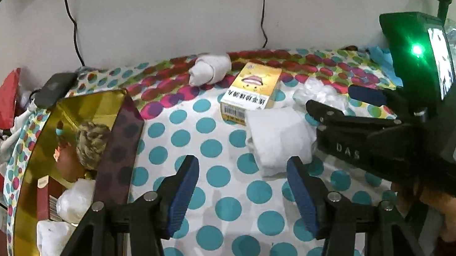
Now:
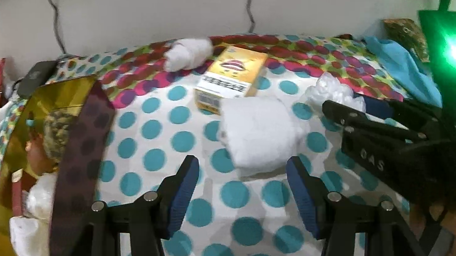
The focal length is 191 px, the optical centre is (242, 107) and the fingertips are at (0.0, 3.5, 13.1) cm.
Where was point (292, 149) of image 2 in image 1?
[307, 152]
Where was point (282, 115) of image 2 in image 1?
[297, 123]
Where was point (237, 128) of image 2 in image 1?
[262, 135]
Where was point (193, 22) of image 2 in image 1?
[211, 38]
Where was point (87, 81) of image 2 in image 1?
[112, 94]
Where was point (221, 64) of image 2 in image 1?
[242, 79]
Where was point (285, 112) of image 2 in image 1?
[300, 120]
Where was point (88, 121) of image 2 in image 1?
[117, 131]
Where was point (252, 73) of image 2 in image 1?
[270, 87]
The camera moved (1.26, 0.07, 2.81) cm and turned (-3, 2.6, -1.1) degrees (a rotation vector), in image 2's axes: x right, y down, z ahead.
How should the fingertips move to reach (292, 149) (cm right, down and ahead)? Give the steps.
Same point in image 1: (307, 152)
Lens distortion: small
With the camera's turn undone = (307, 152) rotated by (3, -2.6, 1.1) degrees = (296, 142)
Parallax in y = 142 - 149 = -7 px, too small to triangulate
Depth ≈ 13.2 cm
Right of the camera ≈ 3.6 cm
Down from the camera ≈ 3.0 cm
From the fingertips = (right, down, depth) - fingertips = (3.6, 3.0, 13.2) - (0.0, 3.5, 13.1) = (3.6, -0.5, 0.1) cm
Between the fingers? maybe
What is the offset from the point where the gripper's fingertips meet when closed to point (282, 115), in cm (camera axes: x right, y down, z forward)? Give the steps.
Same point in image 1: (297, 123)
Lens distortion: small
With the camera's turn undone = (297, 123) rotated by (3, -2.6, 1.1) degrees = (287, 114)
Parallax in x = 287 - 282 = 5 px, too small to triangulate
Depth ≈ 14.0 cm
Right of the camera = (x - centre x) · depth / focal length = (282 - 242) · 14.0 / 191 = 2.9 cm
Down from the camera = (y - centre y) · depth / focal length = (115 - 107) · 14.0 / 191 = 0.6 cm
From the fingertips = (right, down, depth) - fingertips = (2.9, 0.6, 14.0) - (0.0, 3.5, 13.1) = (2.9, -2.9, 0.9) cm
Between the fingers? no
